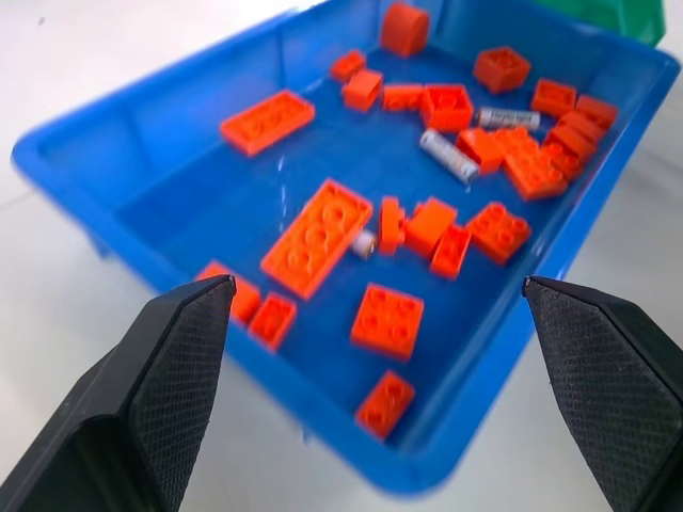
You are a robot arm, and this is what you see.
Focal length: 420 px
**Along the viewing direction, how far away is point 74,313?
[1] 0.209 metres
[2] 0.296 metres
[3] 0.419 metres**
1

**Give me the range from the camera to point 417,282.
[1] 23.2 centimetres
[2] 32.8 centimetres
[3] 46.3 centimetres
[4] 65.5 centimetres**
1

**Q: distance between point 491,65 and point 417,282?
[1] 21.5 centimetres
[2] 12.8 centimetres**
1

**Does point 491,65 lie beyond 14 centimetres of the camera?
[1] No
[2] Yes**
2

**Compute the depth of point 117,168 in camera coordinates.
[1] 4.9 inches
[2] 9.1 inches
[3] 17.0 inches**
2

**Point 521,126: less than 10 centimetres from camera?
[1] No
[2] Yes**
1

